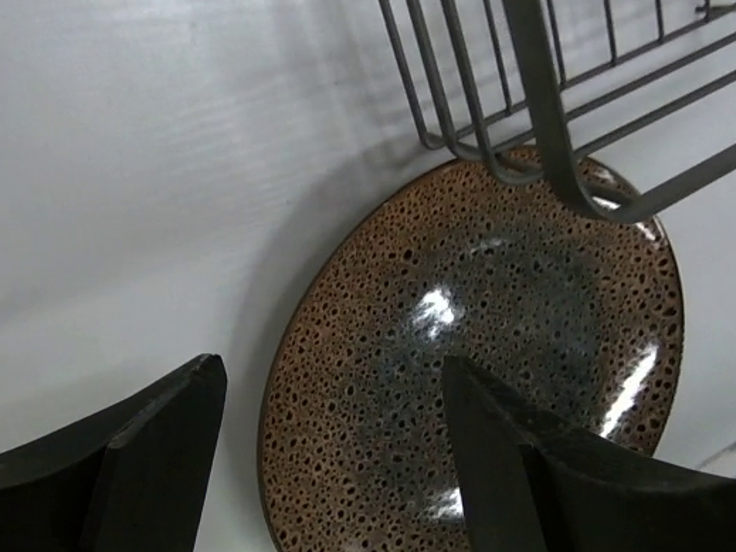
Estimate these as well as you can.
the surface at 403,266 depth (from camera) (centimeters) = 23.0
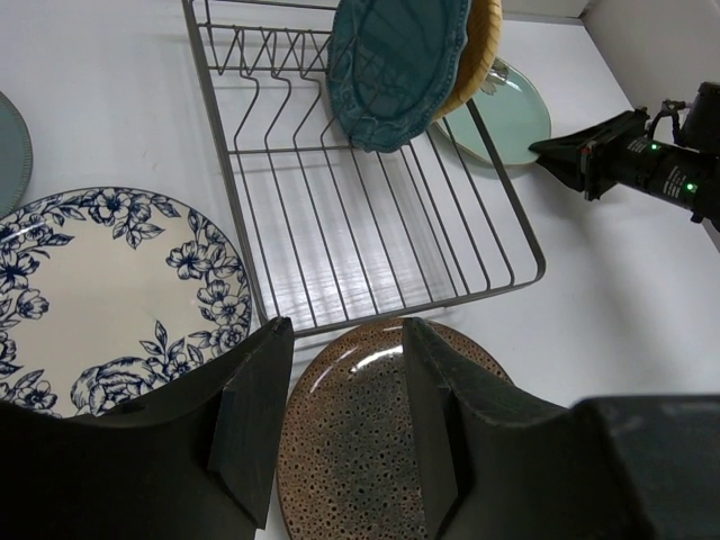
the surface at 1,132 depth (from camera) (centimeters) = 37.1
